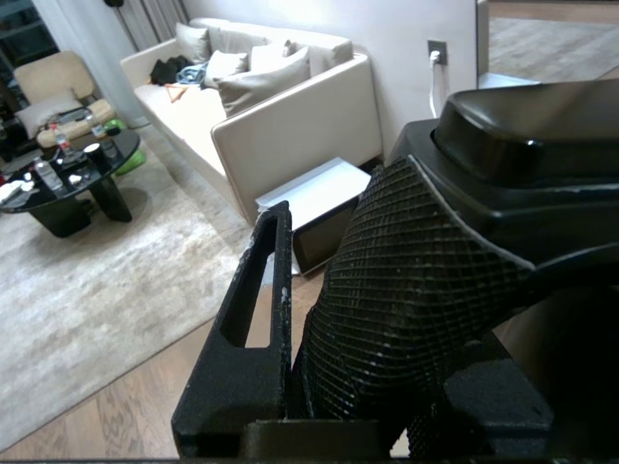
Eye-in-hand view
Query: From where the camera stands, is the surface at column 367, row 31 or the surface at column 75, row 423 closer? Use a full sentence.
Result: Of the surface at column 75, row 423 and the surface at column 367, row 31, the one nearer the lens is the surface at column 75, row 423.
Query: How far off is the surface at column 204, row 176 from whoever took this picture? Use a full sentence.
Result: The distance from the camera to the surface at column 204, row 176 is 2.48m.
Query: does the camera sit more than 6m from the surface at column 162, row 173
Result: No
